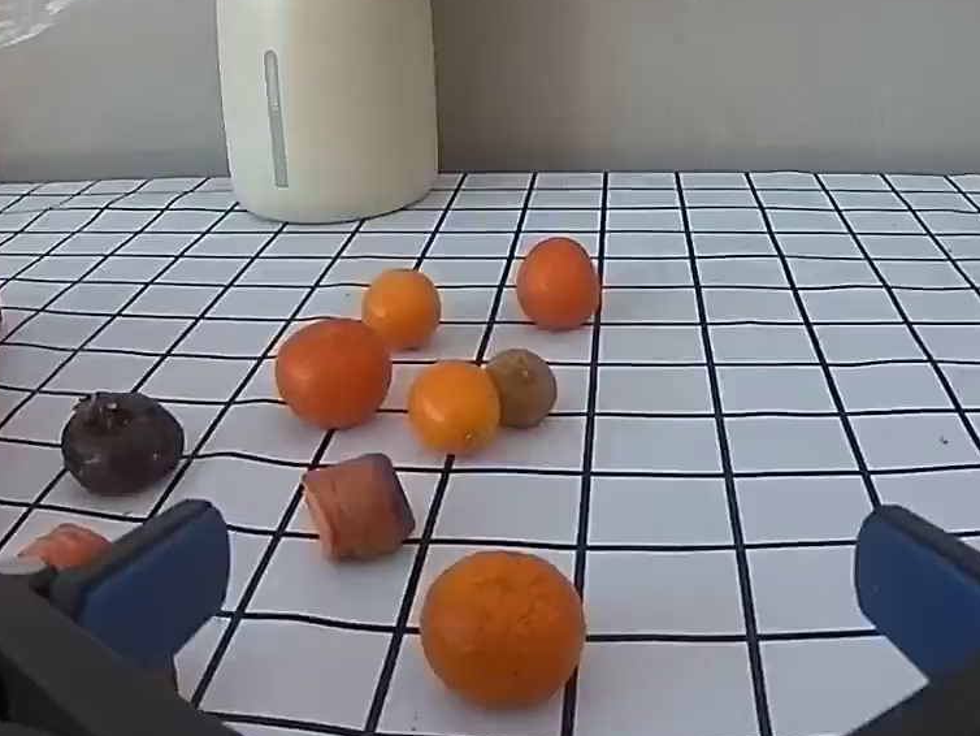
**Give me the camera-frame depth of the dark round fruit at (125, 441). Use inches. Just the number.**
12

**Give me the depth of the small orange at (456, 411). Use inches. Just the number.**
12

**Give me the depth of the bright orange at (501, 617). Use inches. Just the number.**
8

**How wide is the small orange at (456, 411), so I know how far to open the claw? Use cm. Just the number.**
3

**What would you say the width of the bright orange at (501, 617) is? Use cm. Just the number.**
4

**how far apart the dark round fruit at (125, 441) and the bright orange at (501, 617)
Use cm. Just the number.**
16

